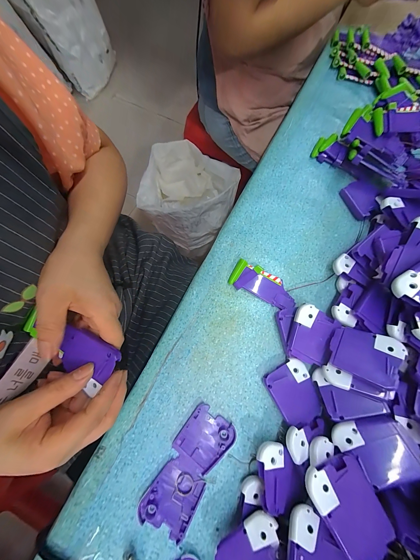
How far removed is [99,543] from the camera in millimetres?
209

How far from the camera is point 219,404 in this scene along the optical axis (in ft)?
0.81

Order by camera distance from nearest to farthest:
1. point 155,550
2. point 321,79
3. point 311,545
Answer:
1. point 311,545
2. point 155,550
3. point 321,79

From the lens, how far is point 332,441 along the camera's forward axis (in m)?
0.21

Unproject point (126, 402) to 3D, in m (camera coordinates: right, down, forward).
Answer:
(-0.098, 0.145, 0.248)

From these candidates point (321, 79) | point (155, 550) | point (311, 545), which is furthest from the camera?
point (321, 79)

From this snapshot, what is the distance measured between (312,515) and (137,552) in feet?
0.57

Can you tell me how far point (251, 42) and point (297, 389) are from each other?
0.57m

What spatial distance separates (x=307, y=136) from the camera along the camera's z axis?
0.35 meters

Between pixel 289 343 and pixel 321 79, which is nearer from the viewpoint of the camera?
pixel 289 343

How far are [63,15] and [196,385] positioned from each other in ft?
6.72

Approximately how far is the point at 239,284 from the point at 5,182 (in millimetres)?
252

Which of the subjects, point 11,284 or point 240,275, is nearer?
point 11,284

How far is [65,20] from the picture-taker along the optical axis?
3.957 feet

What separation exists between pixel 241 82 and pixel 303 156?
33.8 centimetres

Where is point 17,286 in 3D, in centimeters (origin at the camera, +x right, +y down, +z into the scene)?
(-18.4, 0.6, 20.1)

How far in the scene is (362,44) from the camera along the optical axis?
0.37m

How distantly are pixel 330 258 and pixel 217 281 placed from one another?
16.2cm

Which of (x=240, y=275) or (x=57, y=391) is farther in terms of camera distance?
(x=240, y=275)

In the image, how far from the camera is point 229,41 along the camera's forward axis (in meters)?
0.39

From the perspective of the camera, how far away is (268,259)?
0.29m

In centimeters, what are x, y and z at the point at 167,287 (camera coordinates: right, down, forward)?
(-7.4, 1.3, 37.0)

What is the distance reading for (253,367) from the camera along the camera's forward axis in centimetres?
25.8
